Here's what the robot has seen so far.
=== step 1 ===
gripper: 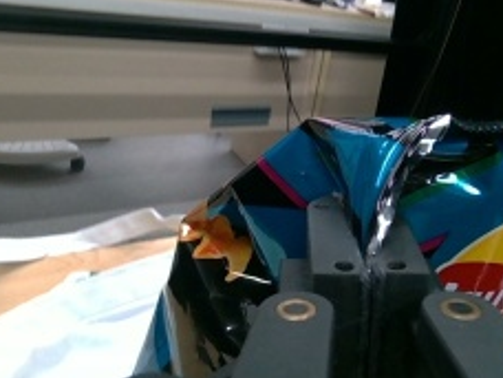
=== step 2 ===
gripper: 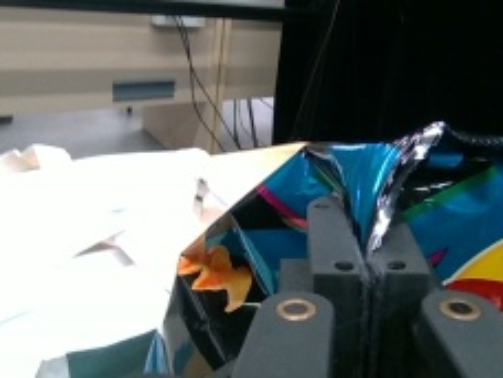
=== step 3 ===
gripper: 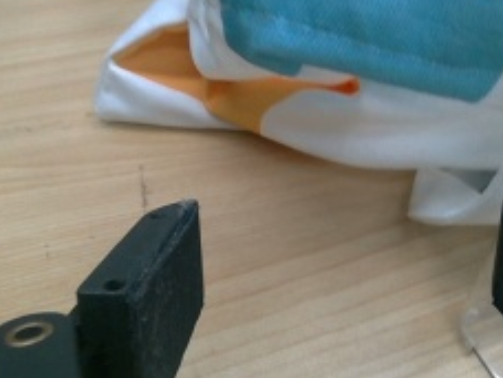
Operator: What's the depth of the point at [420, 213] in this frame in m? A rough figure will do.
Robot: 0.2
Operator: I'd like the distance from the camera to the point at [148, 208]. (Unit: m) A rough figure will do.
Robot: 0.2
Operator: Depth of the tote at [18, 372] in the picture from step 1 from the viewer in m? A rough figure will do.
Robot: 0.3
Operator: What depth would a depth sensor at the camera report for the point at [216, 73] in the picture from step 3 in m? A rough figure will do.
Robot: 0.2
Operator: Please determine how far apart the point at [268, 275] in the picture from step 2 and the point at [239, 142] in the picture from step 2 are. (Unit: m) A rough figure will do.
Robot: 1.9
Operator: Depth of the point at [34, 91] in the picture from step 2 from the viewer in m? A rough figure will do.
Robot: 1.4
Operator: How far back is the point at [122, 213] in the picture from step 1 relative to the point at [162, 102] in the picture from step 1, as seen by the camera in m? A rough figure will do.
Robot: 0.2
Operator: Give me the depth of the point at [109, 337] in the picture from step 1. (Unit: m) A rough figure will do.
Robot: 0.3
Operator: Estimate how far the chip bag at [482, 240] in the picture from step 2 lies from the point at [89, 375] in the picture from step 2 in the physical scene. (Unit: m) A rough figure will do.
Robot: 0.2
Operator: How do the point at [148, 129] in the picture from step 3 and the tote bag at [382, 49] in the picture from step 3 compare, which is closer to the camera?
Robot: tote bag at [382, 49] in the picture from step 3
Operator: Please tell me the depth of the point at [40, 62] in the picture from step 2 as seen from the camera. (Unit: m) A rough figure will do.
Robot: 1.4
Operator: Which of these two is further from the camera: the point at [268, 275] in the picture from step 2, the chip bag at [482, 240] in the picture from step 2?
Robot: point at [268, 275] in the picture from step 2
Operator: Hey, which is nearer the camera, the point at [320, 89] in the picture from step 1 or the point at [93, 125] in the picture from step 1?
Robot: point at [93, 125] in the picture from step 1
